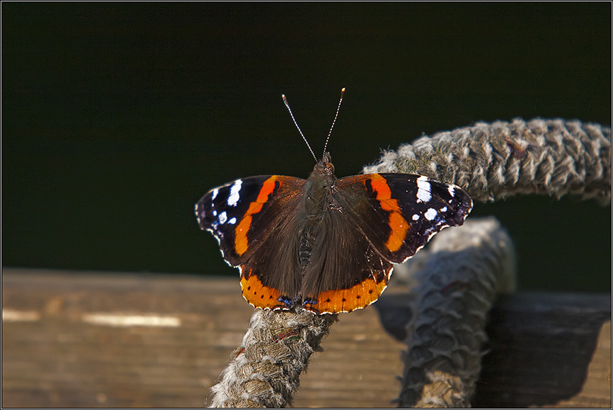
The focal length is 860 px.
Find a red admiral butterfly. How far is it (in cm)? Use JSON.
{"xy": [325, 231], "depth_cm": 18.6}
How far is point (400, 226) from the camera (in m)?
0.180
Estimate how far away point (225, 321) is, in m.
0.194
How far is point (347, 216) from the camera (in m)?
0.189
